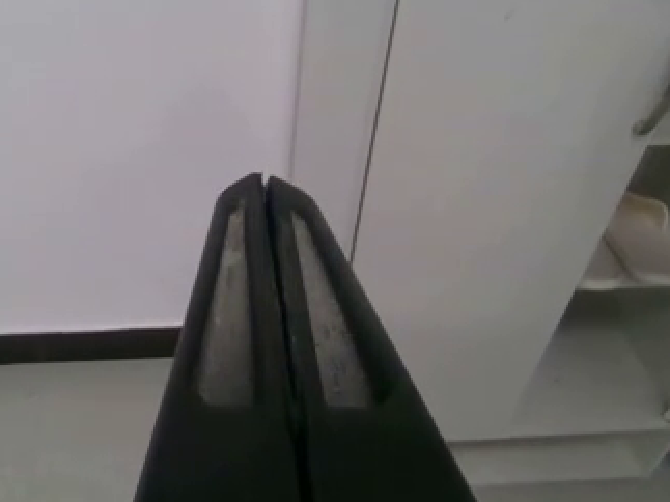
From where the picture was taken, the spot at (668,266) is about 86.1 centimetres away.
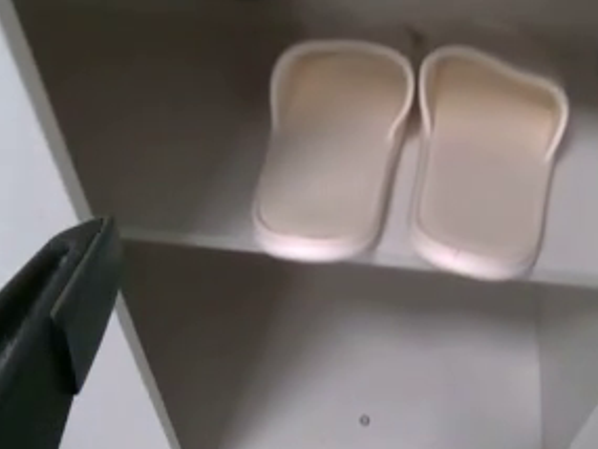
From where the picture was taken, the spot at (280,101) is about 40.5 centimetres away.
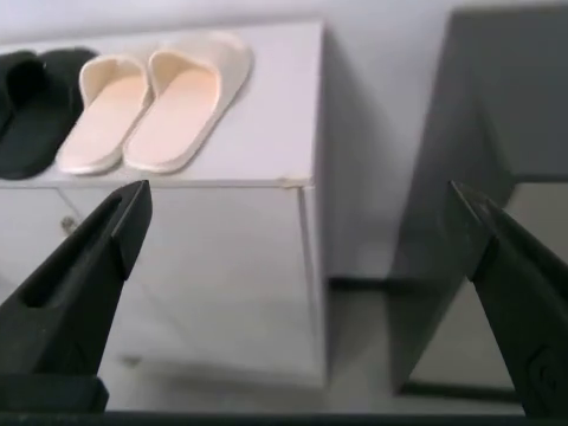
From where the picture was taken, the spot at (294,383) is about 93.4 centimetres away.
